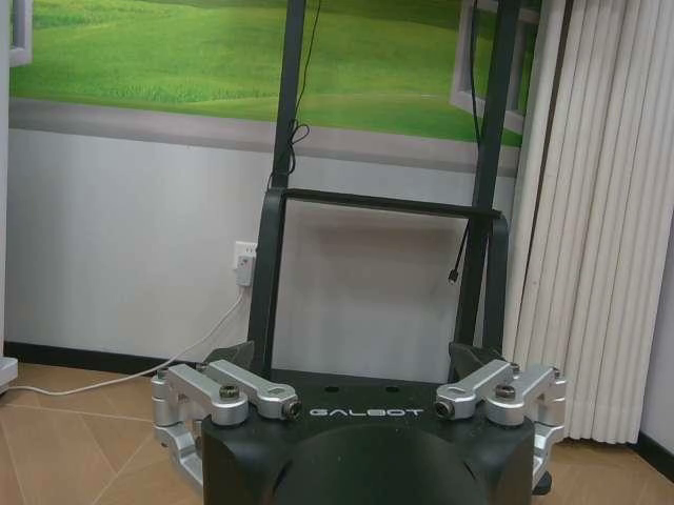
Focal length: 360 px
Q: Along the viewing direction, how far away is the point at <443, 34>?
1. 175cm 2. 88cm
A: 2
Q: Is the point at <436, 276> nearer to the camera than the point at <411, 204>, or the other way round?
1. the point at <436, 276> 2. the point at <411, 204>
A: 2
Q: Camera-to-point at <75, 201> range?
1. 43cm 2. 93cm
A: 2
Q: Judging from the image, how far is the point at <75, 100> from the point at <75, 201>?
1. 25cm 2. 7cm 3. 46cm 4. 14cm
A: 1
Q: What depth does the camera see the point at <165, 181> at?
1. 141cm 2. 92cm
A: 2
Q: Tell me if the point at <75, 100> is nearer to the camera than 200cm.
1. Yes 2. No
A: 1
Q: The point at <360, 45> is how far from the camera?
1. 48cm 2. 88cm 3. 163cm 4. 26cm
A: 2
